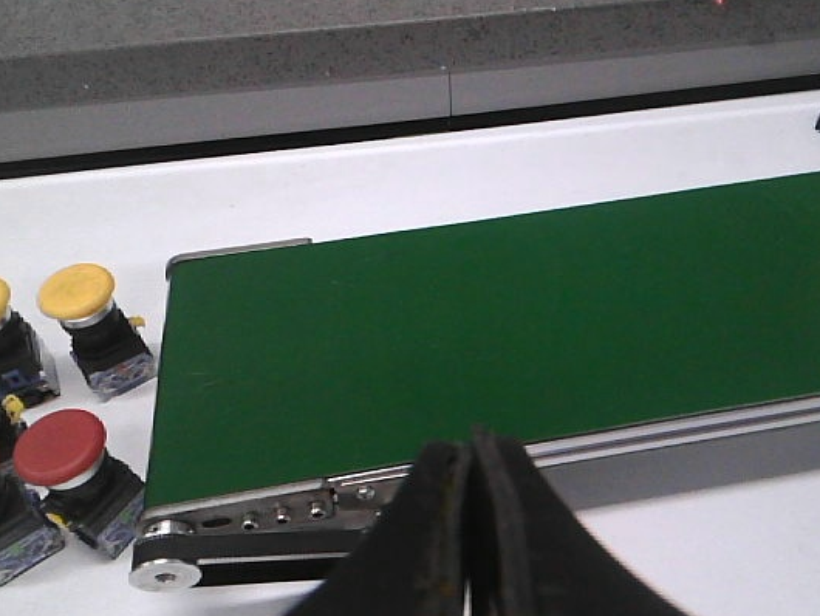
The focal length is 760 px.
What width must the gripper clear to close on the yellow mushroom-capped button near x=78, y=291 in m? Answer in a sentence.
I'd say 0.037 metres.
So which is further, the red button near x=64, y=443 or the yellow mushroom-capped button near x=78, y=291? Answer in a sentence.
It would be the yellow mushroom-capped button.
